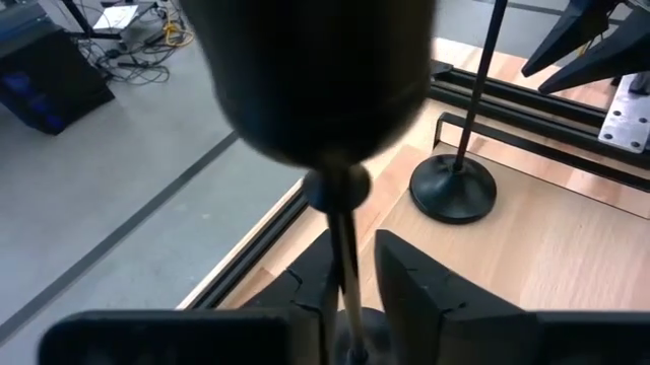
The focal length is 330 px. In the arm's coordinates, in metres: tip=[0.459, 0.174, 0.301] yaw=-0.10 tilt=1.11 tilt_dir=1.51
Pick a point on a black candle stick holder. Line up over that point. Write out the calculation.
Black candle stick holder: at (343, 233)
Going straight down, the gripper lands at: (363, 349)
Error right in the picture ≈ -0.004 m
Error up in the picture ≈ -0.014 m, ignoring height (the point only appears above the landing spot because of the viewpoint)
Picture right, in the arm's axes = (cos(yaw), sin(yaw)) = (cos(-0.10), sin(-0.10)) = (0.995, -0.100)
Picture up, in the arm's axes = (-sin(yaw), cos(yaw)) = (0.100, 0.995)
Move = error right × picture right + error up × picture up = -0.004 × (0.995, -0.100) + (-0.014) × (0.100, 0.995) = (-0.005, -0.014) m
Target = tip + move = (0.459, 0.174) + (-0.005, -0.014) = (0.454, 0.160) m
Length of the move = √((-0.005)² + (-0.014)²) = 0.015 m
Lined up before moving (within 0.02 m)? 0.015 < 0.02, so yes
